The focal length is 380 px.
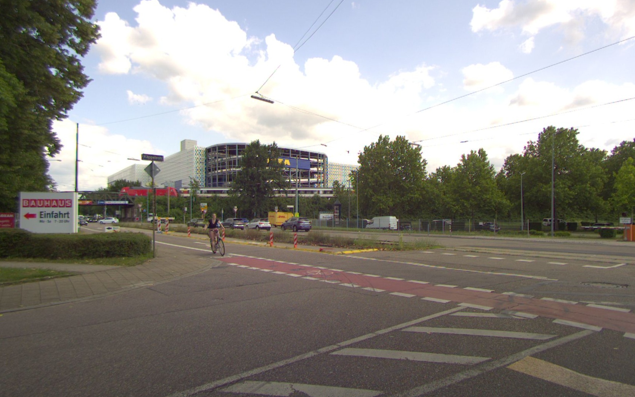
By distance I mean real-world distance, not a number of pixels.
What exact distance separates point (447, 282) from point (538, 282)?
186 cm

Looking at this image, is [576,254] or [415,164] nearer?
[576,254]

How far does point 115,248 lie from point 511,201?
2707 inches

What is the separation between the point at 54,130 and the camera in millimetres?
44554

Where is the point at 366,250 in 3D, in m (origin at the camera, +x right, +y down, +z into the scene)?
(2.06, 2.12, 15.87)

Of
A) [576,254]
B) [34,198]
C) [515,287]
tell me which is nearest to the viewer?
[515,287]

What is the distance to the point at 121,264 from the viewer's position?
10.9 metres

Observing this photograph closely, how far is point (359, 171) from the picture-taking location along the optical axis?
65.3m

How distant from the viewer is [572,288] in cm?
768

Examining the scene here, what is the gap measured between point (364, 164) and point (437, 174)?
23983 millimetres

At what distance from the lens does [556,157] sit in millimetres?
64609

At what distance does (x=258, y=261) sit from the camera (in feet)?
41.7

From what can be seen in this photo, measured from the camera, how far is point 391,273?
9723mm

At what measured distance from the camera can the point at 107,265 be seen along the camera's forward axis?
1063 cm

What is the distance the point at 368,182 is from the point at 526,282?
183 feet

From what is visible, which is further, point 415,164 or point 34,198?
point 415,164

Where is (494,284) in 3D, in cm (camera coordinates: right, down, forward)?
(380, 177, 815)

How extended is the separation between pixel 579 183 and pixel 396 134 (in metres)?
29.9

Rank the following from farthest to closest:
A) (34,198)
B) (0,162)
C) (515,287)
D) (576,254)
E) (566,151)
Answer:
(566,151) > (0,162) > (34,198) > (576,254) > (515,287)

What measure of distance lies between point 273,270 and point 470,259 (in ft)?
21.9

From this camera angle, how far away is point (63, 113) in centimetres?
2579

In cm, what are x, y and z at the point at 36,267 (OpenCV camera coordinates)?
(-702, 166, 912)

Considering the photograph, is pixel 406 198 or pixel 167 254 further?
pixel 406 198
